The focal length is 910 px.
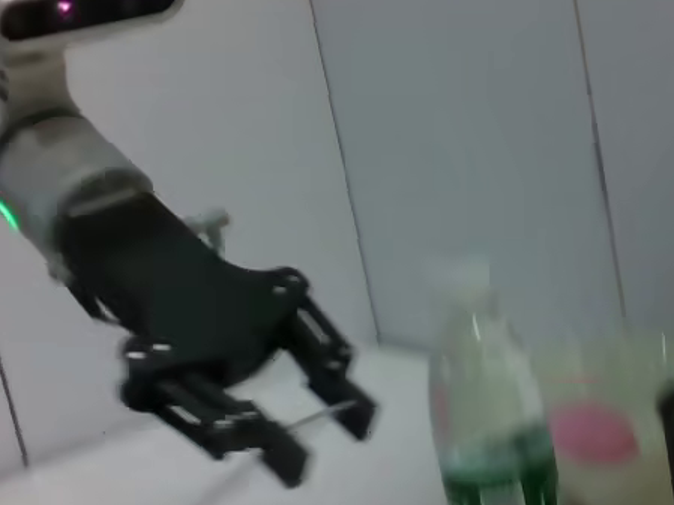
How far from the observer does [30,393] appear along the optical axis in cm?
87.2

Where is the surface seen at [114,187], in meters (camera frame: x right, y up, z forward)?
(-0.100, 0.030, 0.415)

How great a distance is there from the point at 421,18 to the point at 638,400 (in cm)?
39.1

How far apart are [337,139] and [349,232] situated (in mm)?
106

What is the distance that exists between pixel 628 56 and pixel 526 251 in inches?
8.03

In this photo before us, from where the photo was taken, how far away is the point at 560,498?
18.07 inches

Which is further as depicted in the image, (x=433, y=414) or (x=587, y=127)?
(x=587, y=127)

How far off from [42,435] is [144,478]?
0.155 m

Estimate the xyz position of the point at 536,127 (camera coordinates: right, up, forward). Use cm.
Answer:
(16.2, 10.2, 73.6)

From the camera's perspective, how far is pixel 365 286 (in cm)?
104.3

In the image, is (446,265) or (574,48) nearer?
(574,48)

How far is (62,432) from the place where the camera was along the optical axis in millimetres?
887

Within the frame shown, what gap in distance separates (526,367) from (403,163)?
48.6 centimetres

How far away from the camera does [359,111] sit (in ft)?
3.138

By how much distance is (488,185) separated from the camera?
80.6 centimetres

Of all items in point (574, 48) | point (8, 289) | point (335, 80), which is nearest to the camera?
point (574, 48)

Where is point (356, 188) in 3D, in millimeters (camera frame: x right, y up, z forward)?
(22, 71, 1004)

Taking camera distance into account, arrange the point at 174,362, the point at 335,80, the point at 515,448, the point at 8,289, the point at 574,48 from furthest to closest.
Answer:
the point at 335,80
the point at 8,289
the point at 574,48
the point at 515,448
the point at 174,362

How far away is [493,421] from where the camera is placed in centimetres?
44.2

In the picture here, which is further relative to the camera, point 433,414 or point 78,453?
point 78,453

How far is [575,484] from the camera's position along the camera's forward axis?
512 millimetres

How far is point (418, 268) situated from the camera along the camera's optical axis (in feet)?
3.079

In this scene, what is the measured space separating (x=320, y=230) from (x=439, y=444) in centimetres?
56.9
